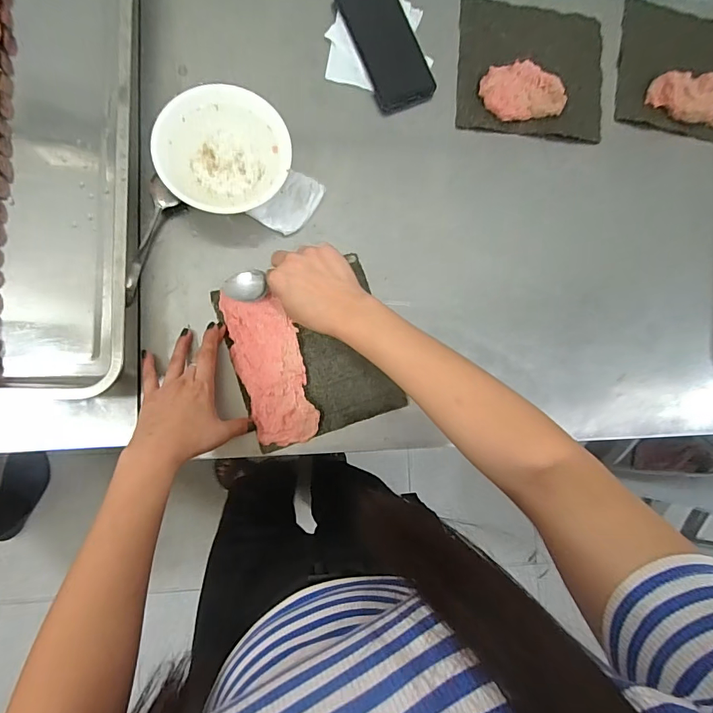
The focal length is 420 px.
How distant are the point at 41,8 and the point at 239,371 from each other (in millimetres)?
730

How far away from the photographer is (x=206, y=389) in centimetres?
42.4

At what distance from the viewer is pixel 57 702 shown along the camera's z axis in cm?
23.9

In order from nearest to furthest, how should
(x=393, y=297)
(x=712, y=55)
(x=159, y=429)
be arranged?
(x=159, y=429), (x=393, y=297), (x=712, y=55)

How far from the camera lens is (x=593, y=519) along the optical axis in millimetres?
248

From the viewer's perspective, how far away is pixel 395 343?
36.8 centimetres

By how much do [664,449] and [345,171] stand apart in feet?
4.60

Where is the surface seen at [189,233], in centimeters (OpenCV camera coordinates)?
(-19.4, -14.2, 49.2)

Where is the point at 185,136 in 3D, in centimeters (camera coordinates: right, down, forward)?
(-19.3, -24.4, 48.1)

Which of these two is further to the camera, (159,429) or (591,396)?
(591,396)

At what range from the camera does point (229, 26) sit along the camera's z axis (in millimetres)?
535

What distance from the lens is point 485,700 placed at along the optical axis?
148 mm

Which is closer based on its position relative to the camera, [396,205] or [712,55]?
[396,205]

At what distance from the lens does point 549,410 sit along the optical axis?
522 millimetres

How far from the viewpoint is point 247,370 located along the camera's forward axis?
18.68 inches

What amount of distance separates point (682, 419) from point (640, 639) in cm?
45.8

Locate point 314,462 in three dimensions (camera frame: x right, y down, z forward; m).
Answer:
(-0.126, 0.311, 1.219)

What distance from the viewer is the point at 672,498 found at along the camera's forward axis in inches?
44.11

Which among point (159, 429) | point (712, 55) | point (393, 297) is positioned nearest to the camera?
point (159, 429)

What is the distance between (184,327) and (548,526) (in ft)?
1.33

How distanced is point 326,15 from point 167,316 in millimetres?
428

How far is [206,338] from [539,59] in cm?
55.1

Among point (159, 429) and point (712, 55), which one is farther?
point (712, 55)
